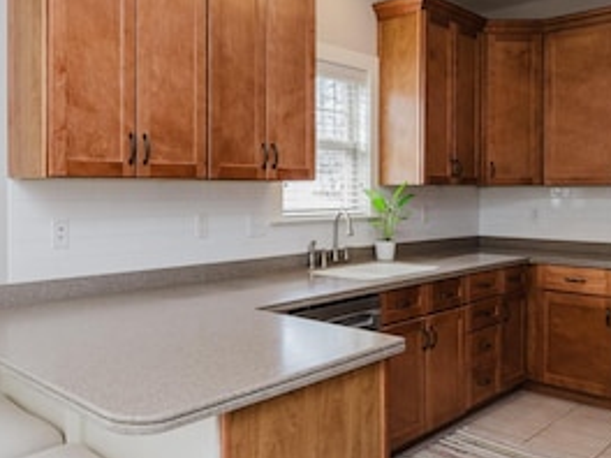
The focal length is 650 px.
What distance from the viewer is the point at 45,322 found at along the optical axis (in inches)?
80.4

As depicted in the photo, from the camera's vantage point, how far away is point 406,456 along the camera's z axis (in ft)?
11.0

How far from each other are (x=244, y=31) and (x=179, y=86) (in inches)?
17.4

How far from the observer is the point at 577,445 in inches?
139

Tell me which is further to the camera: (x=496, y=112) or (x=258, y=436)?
(x=496, y=112)

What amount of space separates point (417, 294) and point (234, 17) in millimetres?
1619

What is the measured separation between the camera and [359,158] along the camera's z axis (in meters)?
4.03

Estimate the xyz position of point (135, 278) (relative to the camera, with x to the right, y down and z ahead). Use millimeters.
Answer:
(-729, 208, 2707)

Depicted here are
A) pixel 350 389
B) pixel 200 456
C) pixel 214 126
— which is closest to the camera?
pixel 200 456

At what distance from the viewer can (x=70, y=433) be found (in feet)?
5.94

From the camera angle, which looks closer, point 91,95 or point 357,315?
point 91,95

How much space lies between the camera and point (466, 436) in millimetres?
3626

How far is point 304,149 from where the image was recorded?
3.05 meters

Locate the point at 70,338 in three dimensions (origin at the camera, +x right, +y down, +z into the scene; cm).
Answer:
(-68, 31, 183)

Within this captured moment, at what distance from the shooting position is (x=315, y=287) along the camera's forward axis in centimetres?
289

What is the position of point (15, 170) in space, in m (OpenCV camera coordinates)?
(-1.05, -0.21, 2.26)

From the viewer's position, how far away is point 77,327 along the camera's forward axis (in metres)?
1.99

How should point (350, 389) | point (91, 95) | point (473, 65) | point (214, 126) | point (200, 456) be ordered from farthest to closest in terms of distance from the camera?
point (473, 65) > point (214, 126) > point (91, 95) > point (350, 389) > point (200, 456)

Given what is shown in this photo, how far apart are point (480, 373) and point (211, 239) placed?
1.84m

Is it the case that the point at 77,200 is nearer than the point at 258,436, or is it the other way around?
the point at 258,436

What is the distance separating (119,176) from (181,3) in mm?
724

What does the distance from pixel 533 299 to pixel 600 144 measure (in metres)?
1.09

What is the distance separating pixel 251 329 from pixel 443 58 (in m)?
2.69
